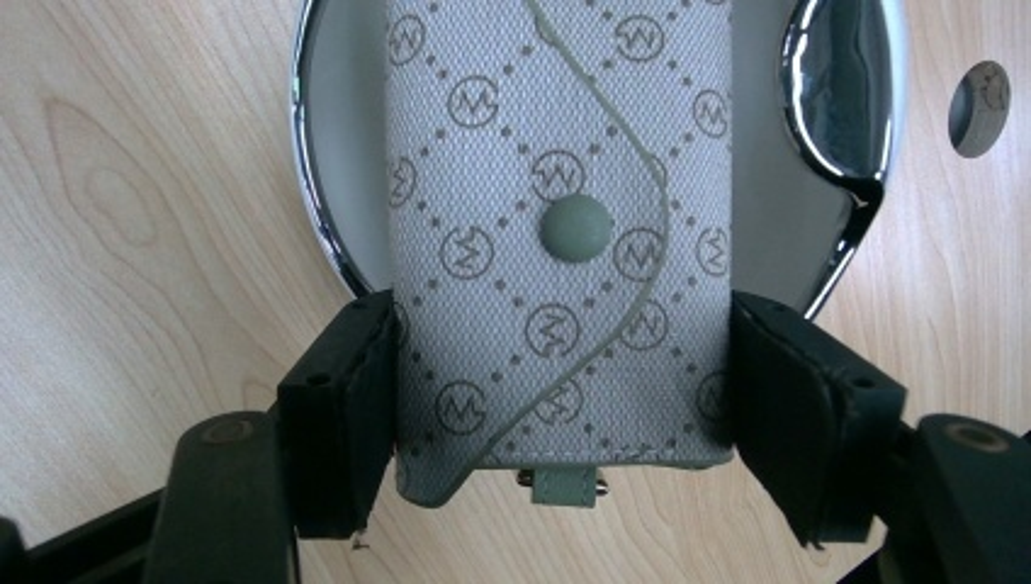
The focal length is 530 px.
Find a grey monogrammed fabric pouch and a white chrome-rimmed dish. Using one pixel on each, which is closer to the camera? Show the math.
Grey monogrammed fabric pouch: pixel (560, 232), depth ~ 7.6 cm
White chrome-rimmed dish: pixel (317, 183), depth ~ 11.0 cm
Depths: 7.6 < 11.0
Closer to the camera: grey monogrammed fabric pouch
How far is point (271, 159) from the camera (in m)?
0.17
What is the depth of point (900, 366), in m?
0.31
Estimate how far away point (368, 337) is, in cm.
7.7
